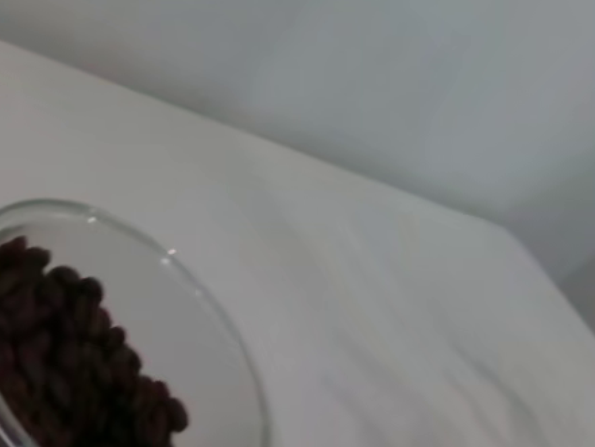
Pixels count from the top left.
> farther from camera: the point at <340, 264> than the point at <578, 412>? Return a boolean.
false
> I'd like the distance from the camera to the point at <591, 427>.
66.7cm
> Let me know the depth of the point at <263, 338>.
39.4cm
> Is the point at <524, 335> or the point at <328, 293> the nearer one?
the point at <328, 293>
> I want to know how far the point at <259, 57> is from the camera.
52.2cm
